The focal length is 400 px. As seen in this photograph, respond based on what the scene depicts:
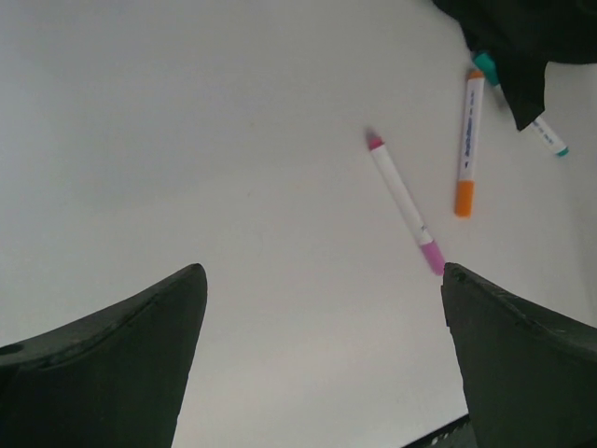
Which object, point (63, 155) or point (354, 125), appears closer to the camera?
point (63, 155)

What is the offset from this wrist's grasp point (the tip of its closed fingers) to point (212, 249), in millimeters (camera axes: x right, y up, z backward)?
(-69, 0, -137)

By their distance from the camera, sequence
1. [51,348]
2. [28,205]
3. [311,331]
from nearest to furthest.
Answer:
[51,348] < [28,205] < [311,331]

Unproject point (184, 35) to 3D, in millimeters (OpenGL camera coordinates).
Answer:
(-78, 130, -281)

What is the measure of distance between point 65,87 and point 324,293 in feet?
0.73

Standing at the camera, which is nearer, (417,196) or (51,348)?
(51,348)

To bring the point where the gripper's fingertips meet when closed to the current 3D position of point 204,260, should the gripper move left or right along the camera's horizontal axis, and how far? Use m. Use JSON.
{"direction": "left", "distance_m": 0.074}

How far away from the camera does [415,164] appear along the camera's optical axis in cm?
32.0

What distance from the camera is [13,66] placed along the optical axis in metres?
0.26

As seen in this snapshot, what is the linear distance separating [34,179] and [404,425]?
0.32 metres

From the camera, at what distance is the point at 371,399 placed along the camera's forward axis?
0.32 meters

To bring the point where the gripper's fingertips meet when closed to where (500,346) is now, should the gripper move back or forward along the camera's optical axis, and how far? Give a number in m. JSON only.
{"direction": "back", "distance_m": 0.053}

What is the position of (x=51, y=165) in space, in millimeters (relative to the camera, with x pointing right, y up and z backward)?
(-155, 37, -263)

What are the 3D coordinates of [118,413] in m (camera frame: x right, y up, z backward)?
(-0.039, -0.042, -0.090)

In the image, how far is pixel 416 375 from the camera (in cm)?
32.3

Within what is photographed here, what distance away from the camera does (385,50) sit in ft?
1.03

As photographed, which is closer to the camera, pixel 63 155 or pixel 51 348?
pixel 51 348

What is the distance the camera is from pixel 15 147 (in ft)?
0.85

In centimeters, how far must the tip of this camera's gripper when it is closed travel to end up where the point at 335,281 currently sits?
16.1

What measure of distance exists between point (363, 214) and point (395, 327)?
0.313 feet

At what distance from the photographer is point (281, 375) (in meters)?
0.30

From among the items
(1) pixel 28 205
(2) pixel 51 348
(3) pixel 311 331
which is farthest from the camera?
(3) pixel 311 331

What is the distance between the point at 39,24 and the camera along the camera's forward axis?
26.1cm

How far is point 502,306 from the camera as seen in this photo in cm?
9.7

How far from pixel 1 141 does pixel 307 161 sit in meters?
0.19

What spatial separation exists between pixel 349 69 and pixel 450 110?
0.306 feet

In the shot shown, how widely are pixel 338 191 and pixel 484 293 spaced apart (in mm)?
205
